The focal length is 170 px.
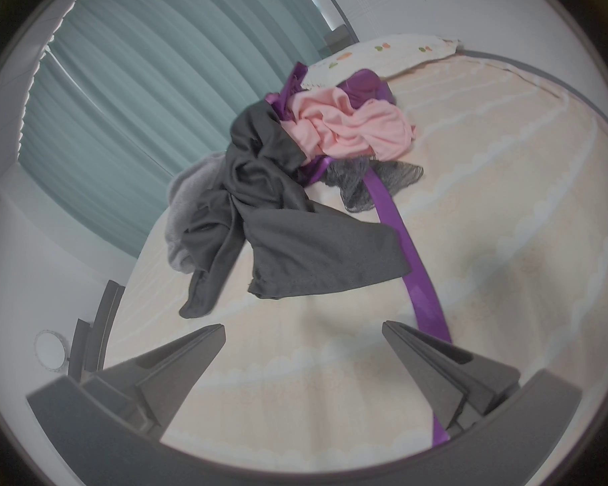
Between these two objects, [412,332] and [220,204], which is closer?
[412,332]

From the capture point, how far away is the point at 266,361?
13.1 cm

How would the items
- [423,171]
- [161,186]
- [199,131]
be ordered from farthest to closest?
[161,186]
[199,131]
[423,171]

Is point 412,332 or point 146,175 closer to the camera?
point 412,332

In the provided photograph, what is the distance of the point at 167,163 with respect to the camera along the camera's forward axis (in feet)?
3.854

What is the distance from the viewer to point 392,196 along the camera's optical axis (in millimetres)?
149

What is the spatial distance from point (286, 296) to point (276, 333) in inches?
1.38

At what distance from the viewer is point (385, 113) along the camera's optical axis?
0.515ft

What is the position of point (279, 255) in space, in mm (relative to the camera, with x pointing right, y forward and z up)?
(-24, 167, -12)

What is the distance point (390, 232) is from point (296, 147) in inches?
5.76

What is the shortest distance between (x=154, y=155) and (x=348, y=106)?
5.639 feet

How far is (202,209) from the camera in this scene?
242 millimetres

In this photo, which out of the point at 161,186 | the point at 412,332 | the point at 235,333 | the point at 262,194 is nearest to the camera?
the point at 412,332

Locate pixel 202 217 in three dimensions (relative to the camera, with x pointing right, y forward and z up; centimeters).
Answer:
(-15.2, 23.3, 3.8)

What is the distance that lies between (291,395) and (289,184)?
7.60 inches

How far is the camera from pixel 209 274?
0.212 m

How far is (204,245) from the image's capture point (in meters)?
0.216

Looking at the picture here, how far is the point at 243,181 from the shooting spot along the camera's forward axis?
201 millimetres

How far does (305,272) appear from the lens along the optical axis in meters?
0.148

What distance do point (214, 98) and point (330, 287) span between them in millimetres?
1487

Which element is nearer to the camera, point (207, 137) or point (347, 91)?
point (347, 91)

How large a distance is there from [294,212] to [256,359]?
143mm

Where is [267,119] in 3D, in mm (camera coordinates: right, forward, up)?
(-45, 184, 153)
